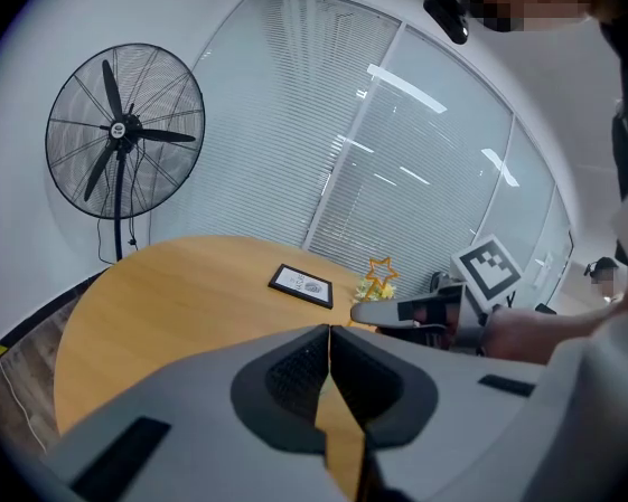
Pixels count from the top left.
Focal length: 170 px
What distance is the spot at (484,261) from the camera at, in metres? approximately 0.119 metres
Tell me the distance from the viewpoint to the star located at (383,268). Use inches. approximately 39.0 inches
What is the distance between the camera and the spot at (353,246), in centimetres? approximately 95.7 centimetres
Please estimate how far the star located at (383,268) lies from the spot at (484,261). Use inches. approximately 36.1 inches
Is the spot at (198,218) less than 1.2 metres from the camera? yes
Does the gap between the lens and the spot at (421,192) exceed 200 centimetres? no
